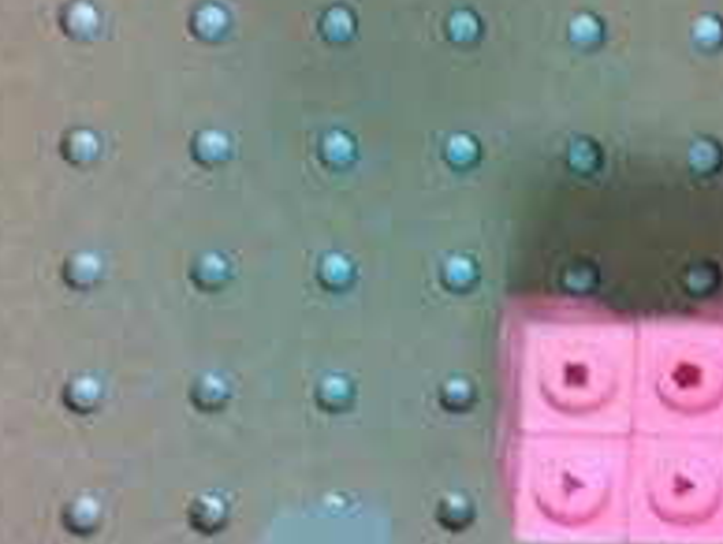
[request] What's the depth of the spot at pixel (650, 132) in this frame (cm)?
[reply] About 23.1 centimetres
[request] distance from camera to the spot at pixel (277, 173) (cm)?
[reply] About 23.4 centimetres
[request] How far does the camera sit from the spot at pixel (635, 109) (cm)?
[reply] About 23.0 centimetres
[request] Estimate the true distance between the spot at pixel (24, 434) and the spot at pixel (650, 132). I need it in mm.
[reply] About 142 millimetres
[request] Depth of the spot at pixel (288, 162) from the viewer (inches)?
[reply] About 9.2 inches
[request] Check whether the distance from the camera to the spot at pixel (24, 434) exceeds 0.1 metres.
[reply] Yes
